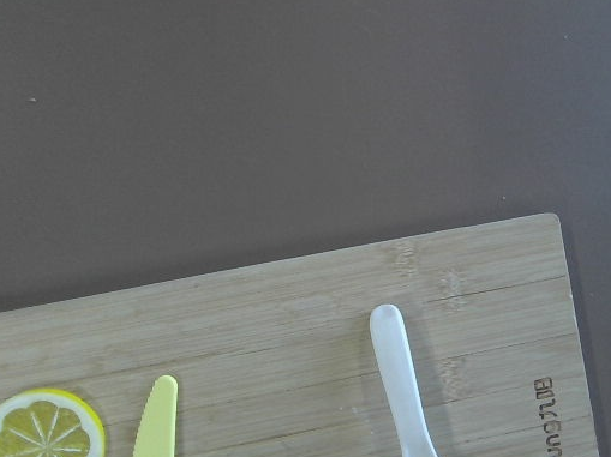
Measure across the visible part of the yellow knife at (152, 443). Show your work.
Real size: about 1.9 cm
Edge pixels: (136, 443), (174, 444)
Apparent size = sqrt((174 - 136)^2 + (444 - 443)^2) = 38 px
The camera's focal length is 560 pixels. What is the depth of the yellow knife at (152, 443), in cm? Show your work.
Distance = focal length * real size / apparent size = 560 * 1.9 / 38 = 28.0 cm
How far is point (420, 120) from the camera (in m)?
0.30
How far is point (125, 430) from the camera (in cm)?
27.3
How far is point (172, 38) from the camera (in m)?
0.29
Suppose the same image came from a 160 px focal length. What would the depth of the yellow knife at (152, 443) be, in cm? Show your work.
Distance = focal length * real size / apparent size = 160 * 1.9 / 38 = 8.0 cm
